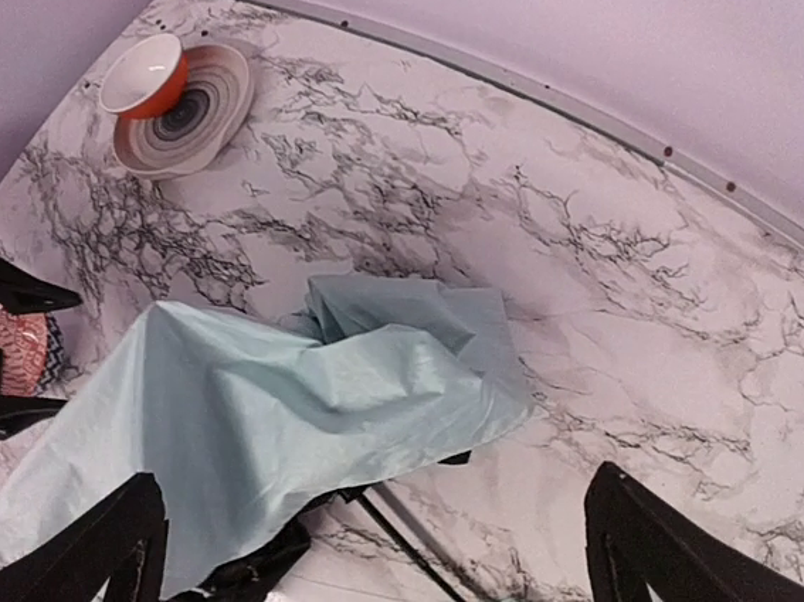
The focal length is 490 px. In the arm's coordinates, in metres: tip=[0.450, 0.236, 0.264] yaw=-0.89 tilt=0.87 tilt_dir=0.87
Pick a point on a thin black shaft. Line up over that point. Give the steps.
Thin black shaft: at (362, 502)
Spot straight below the gripper: (450, 464)
Error right in the picture ≈ -0.066 m
Error up in the picture ≈ -0.028 m
Picture right, in the arm's axes = (cos(yaw), sin(yaw)) = (cos(-0.89), sin(-0.89)) = (0.629, -0.777)
Picture up, in the arm's axes = (-sin(yaw), cos(yaw)) = (0.777, 0.629)
Move = error right × picture right + error up × picture up = -0.066 × (0.629, -0.777) + (-0.028) × (0.777, 0.629) = (-0.063, 0.034) m
Target = tip + move = (0.450, 0.236) + (-0.063, 0.034) = (0.387, 0.270) m
Length of the move = √((-0.063)² + 0.034²) = 0.072 m
Lined up to begin with (within 0.02 m)? 0.072 ≥ 0.02, so no
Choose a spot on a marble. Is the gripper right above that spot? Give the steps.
Marble: at (674, 333)
Spot straight below the gripper: (450, 464)
Error right in the picture ≈ 0.182 m
Error up in the picture ≈ 0.082 m
Picture right, in the arm's axes = (cos(yaw), sin(yaw)) = (cos(-0.89), sin(-0.89)) = (0.629, -0.777)
Picture up, in the arm's axes = (-sin(yaw), cos(yaw)) = (0.777, 0.629)
Move = error right × picture right + error up × picture up = 0.182 × (0.629, -0.777) + 0.082 × (0.777, 0.629) = (0.178, -0.090) m
Target = tip + move = (0.450, 0.236) + (0.178, -0.090) = (0.628, 0.146) m
Length of the move = √(0.178² + (-0.090)²) = 0.199 m
Lined up (within 0.02 m)? 0.199 ≥ 0.02, so no
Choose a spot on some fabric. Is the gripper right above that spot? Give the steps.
Fabric: at (346, 402)
Spot straight below the gripper: (450, 464)
Error right in the picture ≈ -0.043 m
Error up in the picture ≈ 0.036 m
Picture right, in the arm's axes = (cos(yaw), sin(yaw)) = (cos(-0.89), sin(-0.89)) = (0.629, -0.777)
Picture up, in the arm's axes = (-sin(yaw), cos(yaw)) = (0.777, 0.629)
Move = error right × picture right + error up × picture up = -0.043 × (0.629, -0.777) + 0.036 × (0.777, 0.629) = (0.001, 0.056) m
Target = tip + move = (0.450, 0.236) + (0.001, 0.056) = (0.451, 0.292) m
Length of the move = √(0.001² + 0.056²) = 0.056 m
Lined up (within 0.02 m)? 0.056 ≥ 0.02, so no
